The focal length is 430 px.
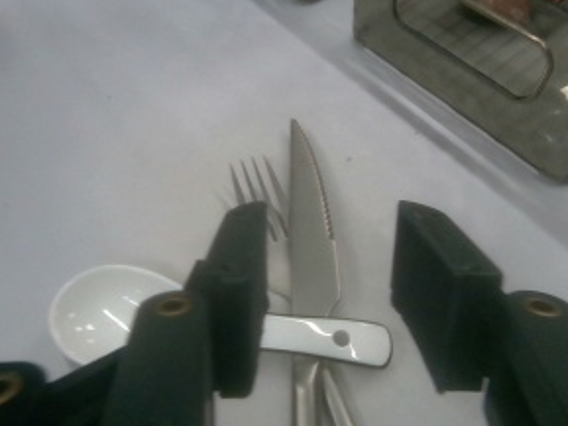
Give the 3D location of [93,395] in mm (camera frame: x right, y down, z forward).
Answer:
(-28, 27, 64)

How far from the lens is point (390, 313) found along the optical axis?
180 millimetres

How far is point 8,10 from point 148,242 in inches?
9.15

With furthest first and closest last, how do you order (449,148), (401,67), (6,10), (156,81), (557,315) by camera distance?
(6,10), (156,81), (401,67), (449,148), (557,315)

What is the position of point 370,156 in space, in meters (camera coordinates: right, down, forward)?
(0.045, -0.029, 0.218)

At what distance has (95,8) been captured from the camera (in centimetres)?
30.0

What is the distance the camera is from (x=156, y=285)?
187 mm

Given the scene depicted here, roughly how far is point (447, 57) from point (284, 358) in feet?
0.525

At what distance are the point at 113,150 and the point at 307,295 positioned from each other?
139mm

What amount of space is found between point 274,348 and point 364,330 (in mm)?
35

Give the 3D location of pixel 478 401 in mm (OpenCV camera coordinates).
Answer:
(74, 71, 160)

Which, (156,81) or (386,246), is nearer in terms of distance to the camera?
(386,246)

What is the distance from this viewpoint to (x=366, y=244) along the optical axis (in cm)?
19.6

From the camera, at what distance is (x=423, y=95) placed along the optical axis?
0.233 meters

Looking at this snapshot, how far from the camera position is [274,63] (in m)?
0.257

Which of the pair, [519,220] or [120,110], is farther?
[120,110]

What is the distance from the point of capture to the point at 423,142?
0.219 m

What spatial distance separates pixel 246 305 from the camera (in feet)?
0.241

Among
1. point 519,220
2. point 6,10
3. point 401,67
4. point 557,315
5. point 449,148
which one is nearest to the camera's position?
point 557,315

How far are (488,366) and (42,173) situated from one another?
239mm

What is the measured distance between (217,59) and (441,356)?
0.234 m

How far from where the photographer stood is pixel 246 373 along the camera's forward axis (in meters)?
0.076
